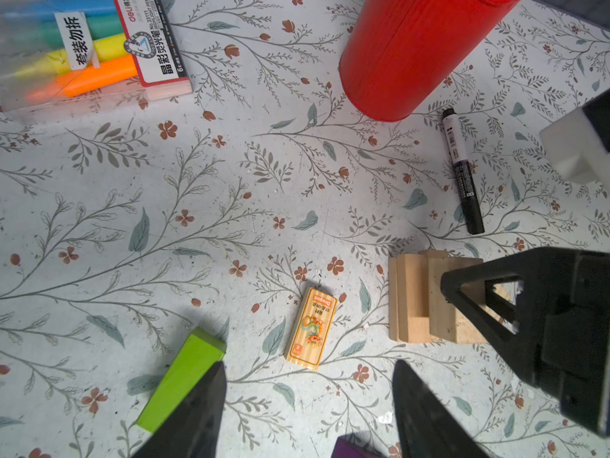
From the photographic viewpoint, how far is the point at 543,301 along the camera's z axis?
0.420ft

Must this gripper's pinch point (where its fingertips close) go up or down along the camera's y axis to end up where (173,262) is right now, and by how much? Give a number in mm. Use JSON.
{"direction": "up", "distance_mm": 24}

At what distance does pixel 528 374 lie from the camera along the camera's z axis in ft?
0.431

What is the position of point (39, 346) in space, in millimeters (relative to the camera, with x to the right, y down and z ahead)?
(-193, 80, 190)

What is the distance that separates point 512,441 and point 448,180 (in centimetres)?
26.8

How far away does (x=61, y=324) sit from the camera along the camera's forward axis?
0.195 meters

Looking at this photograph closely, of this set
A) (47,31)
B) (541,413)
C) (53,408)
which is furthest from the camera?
(541,413)

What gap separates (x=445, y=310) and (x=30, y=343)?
1.021ft

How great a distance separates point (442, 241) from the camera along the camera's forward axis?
28.9 centimetres

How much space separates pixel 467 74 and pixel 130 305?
0.465 metres

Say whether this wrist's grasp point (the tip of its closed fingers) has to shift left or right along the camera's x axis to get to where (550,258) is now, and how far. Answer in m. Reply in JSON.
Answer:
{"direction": "right", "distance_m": 0.122}

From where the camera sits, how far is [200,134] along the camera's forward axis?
247 mm

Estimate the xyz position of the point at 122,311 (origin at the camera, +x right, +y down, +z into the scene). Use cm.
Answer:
(-14.5, 6.1, 20.6)

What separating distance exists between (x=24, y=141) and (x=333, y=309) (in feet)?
0.937

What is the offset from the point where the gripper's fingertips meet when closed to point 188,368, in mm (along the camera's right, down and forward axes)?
(-84, 41, 90)

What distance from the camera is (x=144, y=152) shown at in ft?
0.760

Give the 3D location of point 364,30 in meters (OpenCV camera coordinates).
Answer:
(0.056, -0.173, 0.240)

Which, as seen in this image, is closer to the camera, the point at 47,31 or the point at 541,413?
the point at 47,31

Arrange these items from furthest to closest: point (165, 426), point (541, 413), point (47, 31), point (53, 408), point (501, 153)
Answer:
point (501, 153)
point (541, 413)
point (47, 31)
point (53, 408)
point (165, 426)

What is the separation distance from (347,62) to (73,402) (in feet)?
1.203

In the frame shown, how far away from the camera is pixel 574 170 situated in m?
0.133

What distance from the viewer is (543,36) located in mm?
404

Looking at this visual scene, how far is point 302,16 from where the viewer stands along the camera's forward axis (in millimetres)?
299

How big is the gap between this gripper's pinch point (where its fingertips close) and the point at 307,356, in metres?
0.135

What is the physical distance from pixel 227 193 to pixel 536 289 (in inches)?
9.06

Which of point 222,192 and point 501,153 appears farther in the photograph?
point 501,153

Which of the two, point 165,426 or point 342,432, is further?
point 342,432
